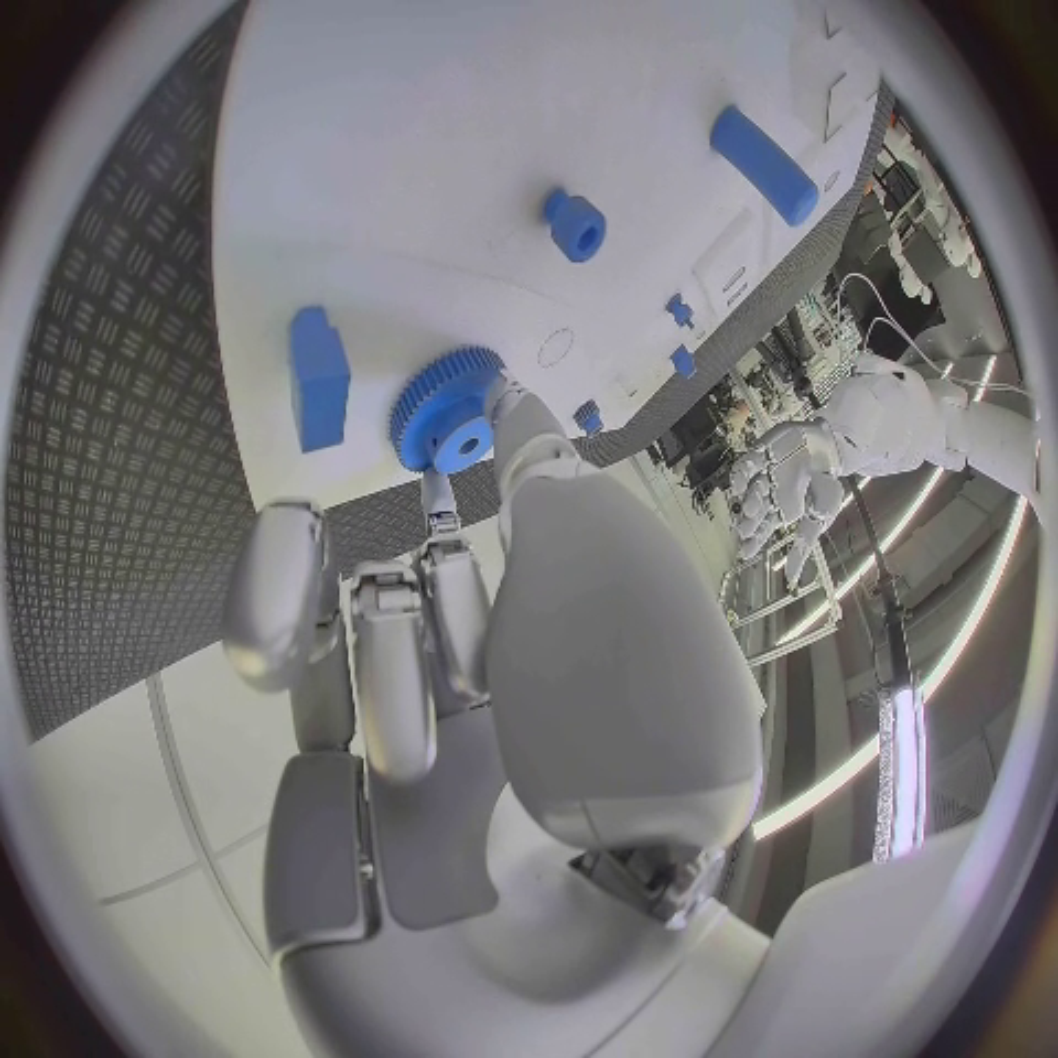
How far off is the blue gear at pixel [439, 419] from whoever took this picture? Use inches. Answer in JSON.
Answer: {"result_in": 4.8}
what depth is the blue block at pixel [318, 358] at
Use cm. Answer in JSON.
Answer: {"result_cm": 5.7}
